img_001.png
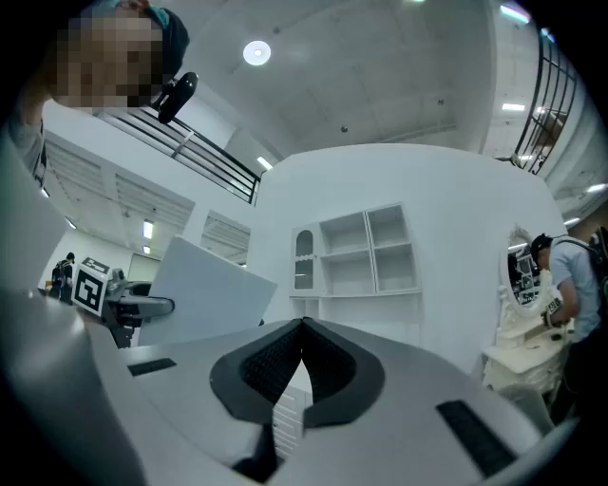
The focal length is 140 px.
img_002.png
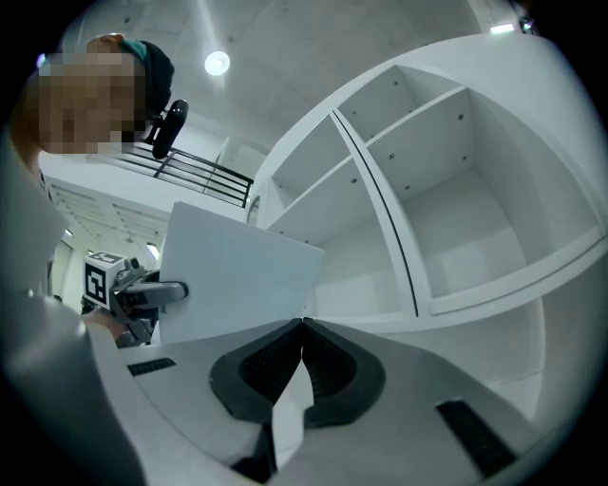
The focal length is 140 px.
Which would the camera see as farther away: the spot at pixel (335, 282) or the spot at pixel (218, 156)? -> the spot at pixel (218, 156)
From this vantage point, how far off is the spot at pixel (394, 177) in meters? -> 0.30 m
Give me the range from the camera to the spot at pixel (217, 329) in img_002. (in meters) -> 0.20 m
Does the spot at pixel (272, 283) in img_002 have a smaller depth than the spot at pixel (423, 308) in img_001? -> yes
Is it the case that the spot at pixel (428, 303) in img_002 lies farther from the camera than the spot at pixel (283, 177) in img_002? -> no
